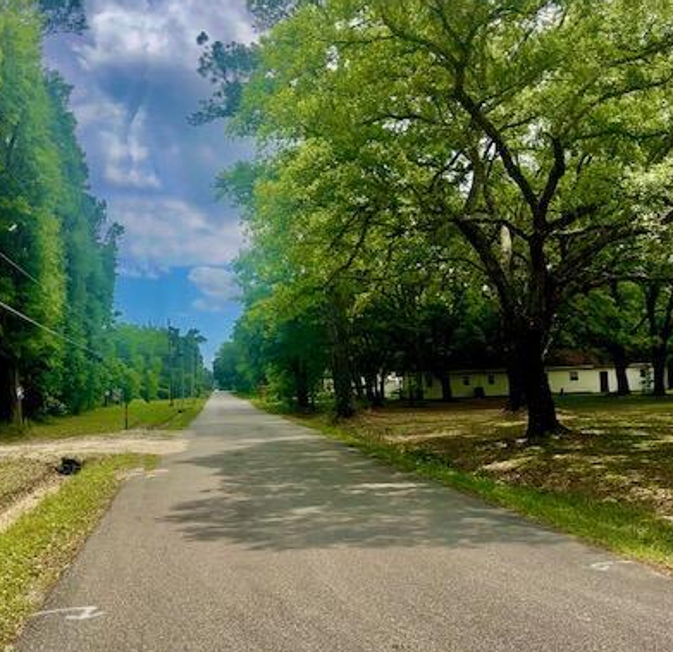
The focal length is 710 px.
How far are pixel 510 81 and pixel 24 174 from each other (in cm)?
2653

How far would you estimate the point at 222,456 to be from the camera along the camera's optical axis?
20686mm

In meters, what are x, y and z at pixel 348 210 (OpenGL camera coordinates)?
(0.28, 2.99, -18.62)

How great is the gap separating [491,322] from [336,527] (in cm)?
4675

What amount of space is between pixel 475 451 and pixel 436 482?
19.0 ft

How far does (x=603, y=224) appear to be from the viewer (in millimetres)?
18030

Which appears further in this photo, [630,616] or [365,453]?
[365,453]

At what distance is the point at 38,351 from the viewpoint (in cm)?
3624

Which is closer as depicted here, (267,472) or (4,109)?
(267,472)

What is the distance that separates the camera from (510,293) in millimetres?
20098

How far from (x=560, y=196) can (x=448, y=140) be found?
18.8 ft

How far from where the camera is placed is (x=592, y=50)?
16.4m

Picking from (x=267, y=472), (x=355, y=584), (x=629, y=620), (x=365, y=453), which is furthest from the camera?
(x=365, y=453)

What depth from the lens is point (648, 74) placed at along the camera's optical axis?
54.9ft

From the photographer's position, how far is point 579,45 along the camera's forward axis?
54.9 feet

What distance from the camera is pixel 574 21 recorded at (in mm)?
17053

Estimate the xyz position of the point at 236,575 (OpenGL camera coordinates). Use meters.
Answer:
(-1.03, -2.56, -7.26)

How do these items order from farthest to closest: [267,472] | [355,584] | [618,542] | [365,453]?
[365,453]
[267,472]
[618,542]
[355,584]

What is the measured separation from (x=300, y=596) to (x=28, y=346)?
104ft

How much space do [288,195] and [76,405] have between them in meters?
39.0

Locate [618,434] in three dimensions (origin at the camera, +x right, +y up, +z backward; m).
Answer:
(8.48, -3.28, -22.40)

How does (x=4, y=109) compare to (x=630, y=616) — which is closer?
(x=630, y=616)

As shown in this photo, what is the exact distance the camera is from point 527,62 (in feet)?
57.1
